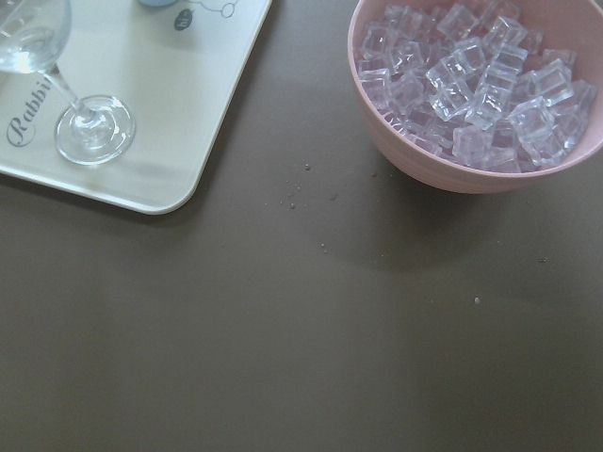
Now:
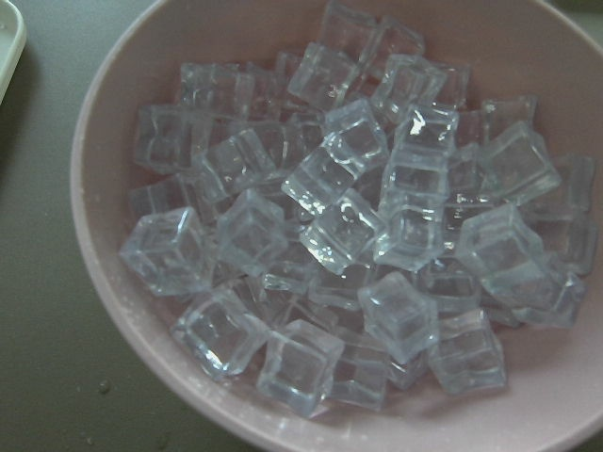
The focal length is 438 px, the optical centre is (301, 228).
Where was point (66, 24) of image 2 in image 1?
out of view
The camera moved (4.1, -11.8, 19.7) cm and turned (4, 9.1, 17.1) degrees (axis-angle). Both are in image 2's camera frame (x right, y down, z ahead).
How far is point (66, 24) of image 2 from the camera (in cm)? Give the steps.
In image 1: out of view, so can't triangulate
Estimated depth ≈ 28.3 cm
